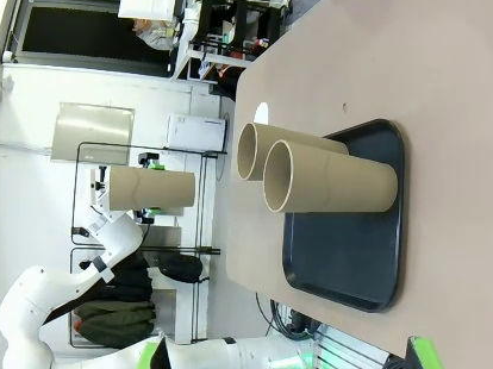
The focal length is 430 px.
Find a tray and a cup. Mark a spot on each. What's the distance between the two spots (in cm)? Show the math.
Tray: at (342, 257), depth ~ 65.8 cm
Cup: at (307, 180), depth ~ 47.9 cm
Offset in the image plane ~ 11.8 cm
Depth offset = 65.8 - 47.9 = 17.9 cm
Total distance = sqrt(offset in the image plane**2 + depth offset**2) = sqrt(11.8**2 + 17.9**2) = 21.4 cm
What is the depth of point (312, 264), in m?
0.748
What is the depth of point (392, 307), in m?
0.541
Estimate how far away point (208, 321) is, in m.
4.518
